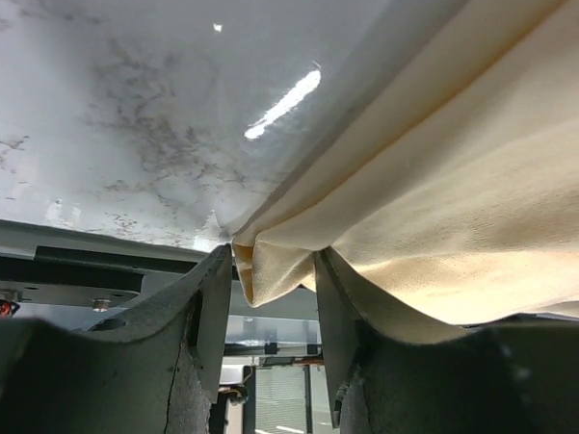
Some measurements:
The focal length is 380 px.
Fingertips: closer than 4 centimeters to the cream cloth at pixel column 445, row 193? No.
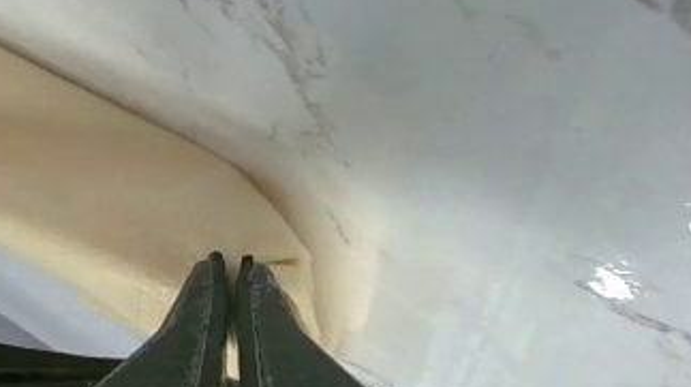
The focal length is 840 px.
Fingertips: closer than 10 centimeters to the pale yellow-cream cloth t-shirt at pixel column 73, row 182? Yes.
